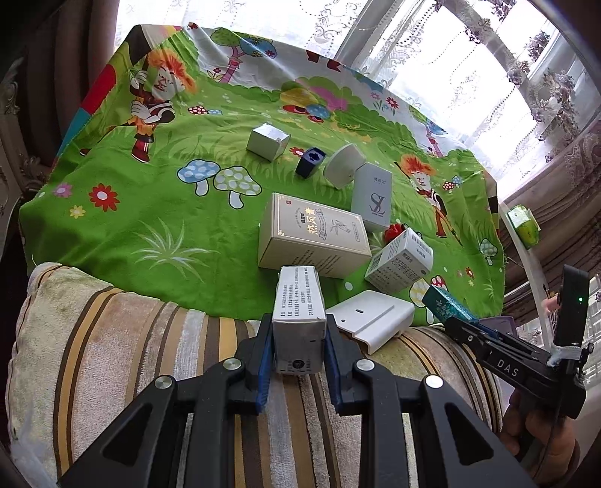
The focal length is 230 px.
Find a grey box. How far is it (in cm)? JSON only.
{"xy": [298, 300], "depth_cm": 11.6}
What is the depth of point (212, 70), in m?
0.33
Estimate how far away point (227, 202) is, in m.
0.24
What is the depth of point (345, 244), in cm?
20.1
